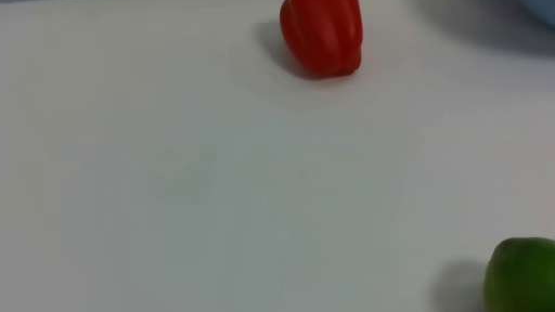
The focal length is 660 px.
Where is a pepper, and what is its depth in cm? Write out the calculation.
Pixel: (320, 10)
Edges: (283, 32), (362, 20)
Size in pixels = √((362 − 283)² + (32 − 20)²) = 80 px
Actual size ≈ 6.4 cm
Distance from the camera = focal length × actual size ÷ size in pixels = 660 × 6.4 ÷ 80 = 52.8 cm
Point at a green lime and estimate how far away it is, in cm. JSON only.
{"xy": [546, 291], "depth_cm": 34.0}
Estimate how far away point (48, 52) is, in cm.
59.4
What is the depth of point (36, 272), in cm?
43.3
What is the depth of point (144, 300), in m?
0.414
